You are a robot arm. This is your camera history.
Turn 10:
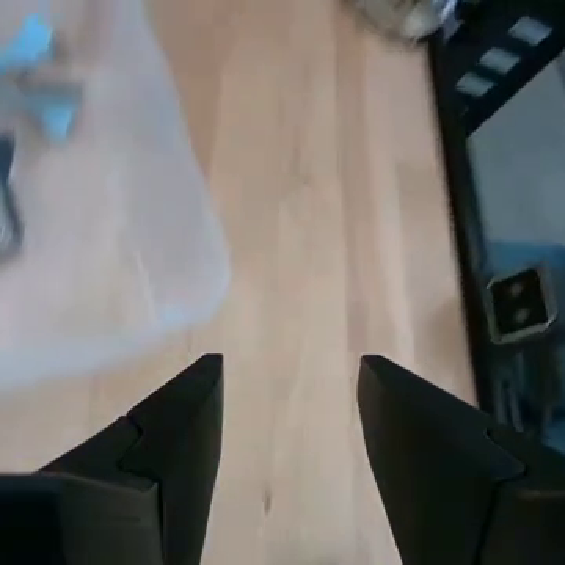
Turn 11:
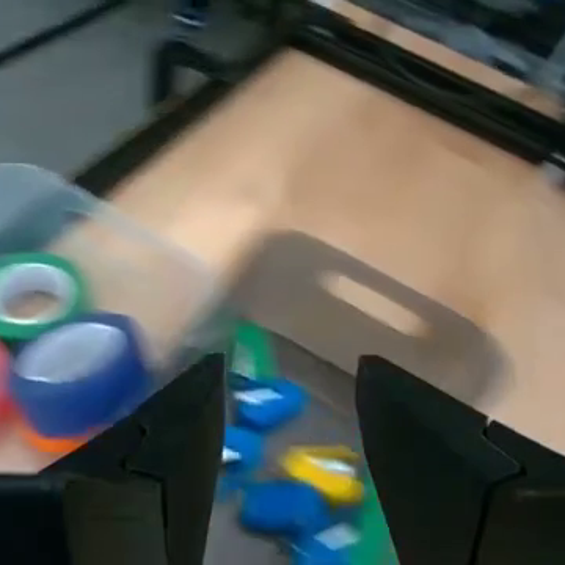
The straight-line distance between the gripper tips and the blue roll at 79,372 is 142 mm.
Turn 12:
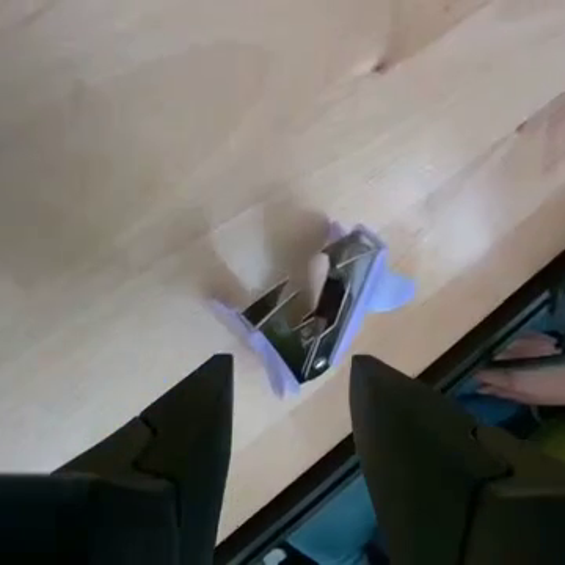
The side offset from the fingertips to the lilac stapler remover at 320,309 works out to 12 mm to the right.
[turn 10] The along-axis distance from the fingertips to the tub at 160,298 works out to 160 mm.
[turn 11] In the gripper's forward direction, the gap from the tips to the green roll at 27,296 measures 178 mm.
